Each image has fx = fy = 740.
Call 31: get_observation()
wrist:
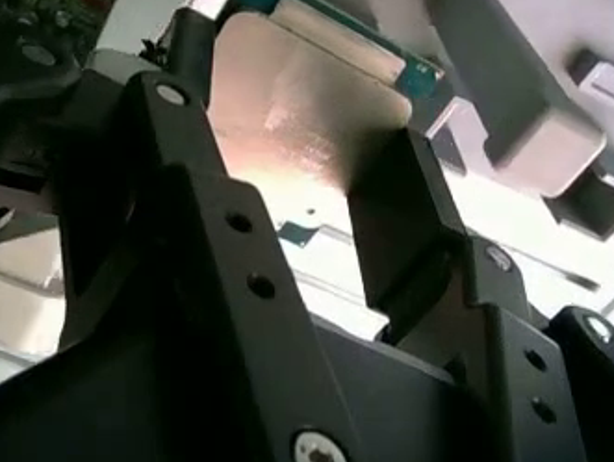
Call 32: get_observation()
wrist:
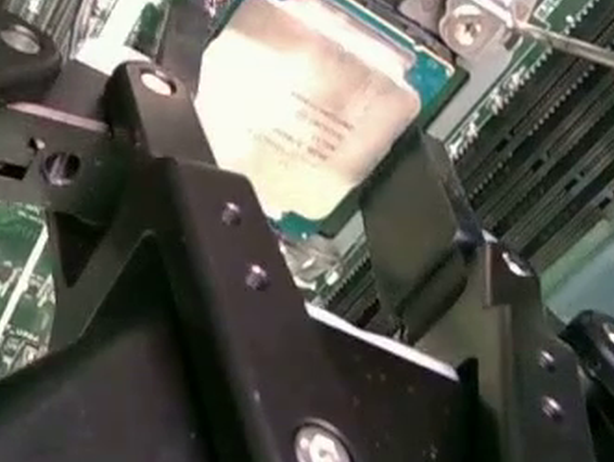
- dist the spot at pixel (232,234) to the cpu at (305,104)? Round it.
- My estimate is 7 centimeters.
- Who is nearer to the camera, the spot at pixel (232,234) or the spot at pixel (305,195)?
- the spot at pixel (232,234)
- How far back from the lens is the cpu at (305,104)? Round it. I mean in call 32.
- I'd estimate 15 centimeters.
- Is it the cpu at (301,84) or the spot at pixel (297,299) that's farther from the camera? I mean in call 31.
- That would be the cpu at (301,84).
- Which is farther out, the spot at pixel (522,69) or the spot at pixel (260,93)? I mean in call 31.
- Farther: the spot at pixel (522,69)
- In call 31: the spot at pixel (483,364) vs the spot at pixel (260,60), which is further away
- The spot at pixel (260,60), by depth.
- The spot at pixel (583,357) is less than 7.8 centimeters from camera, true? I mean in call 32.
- no
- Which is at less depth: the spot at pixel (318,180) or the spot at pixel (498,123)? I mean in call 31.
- The spot at pixel (318,180).
